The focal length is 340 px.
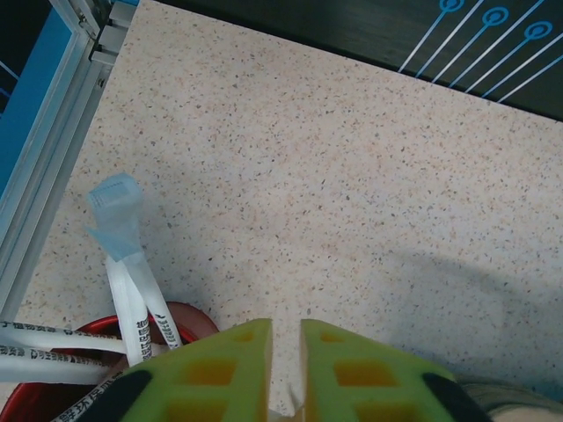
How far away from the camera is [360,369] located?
2.76 inches

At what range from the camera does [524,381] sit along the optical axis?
29.8 centimetres

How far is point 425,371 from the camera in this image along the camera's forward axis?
0.06 m

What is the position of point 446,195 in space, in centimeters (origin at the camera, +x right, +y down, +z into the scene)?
(15.7, -1.4, 32.4)

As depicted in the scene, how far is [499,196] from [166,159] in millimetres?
315

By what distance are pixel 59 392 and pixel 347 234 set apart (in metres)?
0.23

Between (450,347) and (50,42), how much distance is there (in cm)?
46.2

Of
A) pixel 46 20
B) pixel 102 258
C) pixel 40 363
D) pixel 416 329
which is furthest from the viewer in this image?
pixel 46 20

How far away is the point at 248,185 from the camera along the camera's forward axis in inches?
11.89

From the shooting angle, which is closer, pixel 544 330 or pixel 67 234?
pixel 67 234

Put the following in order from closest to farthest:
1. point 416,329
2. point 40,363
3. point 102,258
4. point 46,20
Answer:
point 40,363
point 102,258
point 416,329
point 46,20

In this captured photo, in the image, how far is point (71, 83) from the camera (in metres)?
0.33

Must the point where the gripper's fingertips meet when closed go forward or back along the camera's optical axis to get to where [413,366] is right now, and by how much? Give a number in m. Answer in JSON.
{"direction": "back", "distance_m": 0.028}

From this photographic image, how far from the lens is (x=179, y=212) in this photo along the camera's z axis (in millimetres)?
290

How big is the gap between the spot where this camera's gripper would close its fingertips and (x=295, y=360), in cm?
20.5

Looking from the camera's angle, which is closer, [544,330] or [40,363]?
[40,363]

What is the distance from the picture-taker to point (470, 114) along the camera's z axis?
34.5 centimetres

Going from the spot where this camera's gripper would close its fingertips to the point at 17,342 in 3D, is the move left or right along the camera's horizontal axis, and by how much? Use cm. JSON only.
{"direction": "left", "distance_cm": 10.2}

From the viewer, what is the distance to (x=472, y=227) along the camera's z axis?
0.32 metres

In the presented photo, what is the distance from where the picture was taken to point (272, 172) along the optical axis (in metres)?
0.31

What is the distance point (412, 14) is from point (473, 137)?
0.14 m

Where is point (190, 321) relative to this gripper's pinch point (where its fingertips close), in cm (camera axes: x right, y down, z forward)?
(-6.7, 4.5, 15.2)

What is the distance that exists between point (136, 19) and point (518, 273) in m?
0.43

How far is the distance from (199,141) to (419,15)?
212mm

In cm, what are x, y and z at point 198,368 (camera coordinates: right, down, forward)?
(-1.7, 3.3, 7.0)

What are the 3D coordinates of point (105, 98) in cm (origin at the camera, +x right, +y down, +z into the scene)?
(-15.8, -10.0, 30.5)
